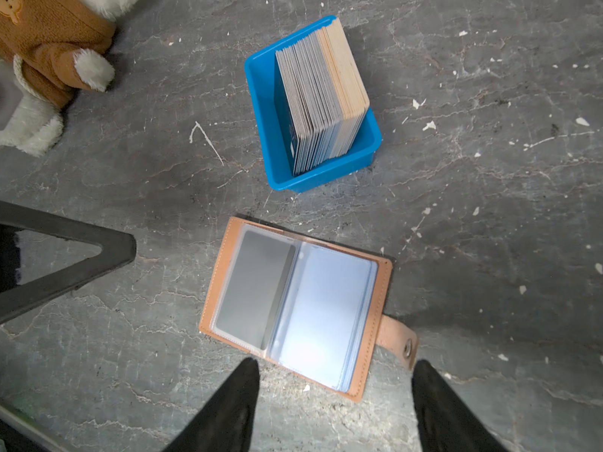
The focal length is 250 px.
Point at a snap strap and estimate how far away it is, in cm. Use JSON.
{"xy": [401, 344], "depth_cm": 19.1}
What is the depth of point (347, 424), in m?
0.20
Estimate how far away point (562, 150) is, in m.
0.20
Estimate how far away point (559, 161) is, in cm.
19.5
